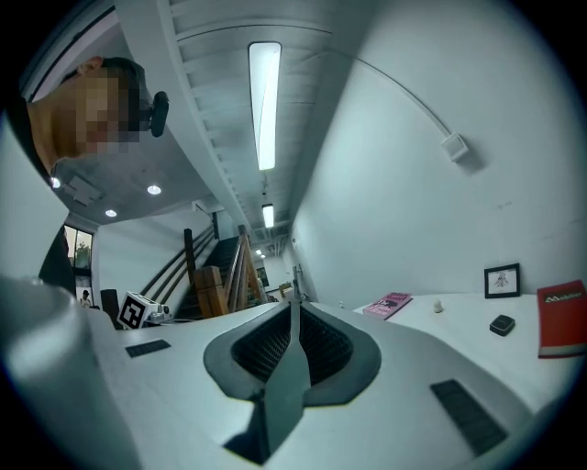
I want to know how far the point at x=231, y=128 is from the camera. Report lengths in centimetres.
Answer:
116.7 cm
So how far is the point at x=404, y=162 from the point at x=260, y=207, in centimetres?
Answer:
286.4 cm
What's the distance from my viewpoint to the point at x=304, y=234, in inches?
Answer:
108.7 in
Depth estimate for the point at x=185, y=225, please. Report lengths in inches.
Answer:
119.1 in
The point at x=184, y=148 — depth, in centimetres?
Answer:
96.2 cm
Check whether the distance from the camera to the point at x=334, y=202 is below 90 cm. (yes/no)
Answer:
no
